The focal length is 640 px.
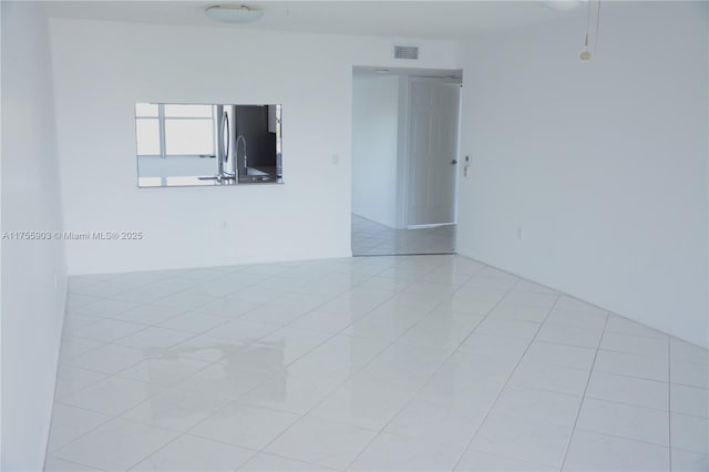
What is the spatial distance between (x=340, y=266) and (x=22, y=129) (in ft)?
13.1

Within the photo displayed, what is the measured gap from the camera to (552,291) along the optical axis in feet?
18.6

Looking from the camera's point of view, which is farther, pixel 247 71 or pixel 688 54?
pixel 247 71

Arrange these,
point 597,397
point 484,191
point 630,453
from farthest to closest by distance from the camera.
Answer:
point 484,191
point 597,397
point 630,453

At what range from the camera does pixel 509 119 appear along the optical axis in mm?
6301

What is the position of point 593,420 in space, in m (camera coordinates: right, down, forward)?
(1.19, 0.92, 3.20)

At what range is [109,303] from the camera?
517cm

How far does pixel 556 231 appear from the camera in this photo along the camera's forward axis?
18.7 feet

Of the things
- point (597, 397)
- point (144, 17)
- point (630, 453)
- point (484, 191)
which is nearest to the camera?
point (630, 453)

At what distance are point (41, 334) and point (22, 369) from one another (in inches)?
30.8

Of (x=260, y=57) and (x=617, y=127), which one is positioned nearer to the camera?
(x=617, y=127)

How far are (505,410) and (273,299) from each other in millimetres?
2514

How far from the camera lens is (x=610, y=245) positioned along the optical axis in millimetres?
5055

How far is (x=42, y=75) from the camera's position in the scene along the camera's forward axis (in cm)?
455

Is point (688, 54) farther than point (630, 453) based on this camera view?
Yes

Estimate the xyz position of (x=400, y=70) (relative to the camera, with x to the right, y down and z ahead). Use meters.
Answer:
(0.53, -1.89, 7.32)

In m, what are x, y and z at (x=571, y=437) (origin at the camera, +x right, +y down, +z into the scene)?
(1.02, 0.95, 3.03)

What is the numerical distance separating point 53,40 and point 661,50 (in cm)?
498

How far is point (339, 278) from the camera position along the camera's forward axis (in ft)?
19.9

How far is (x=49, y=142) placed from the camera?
470 cm

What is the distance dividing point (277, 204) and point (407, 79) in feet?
9.51

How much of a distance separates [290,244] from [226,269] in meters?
0.78

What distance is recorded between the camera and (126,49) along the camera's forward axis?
5926 millimetres
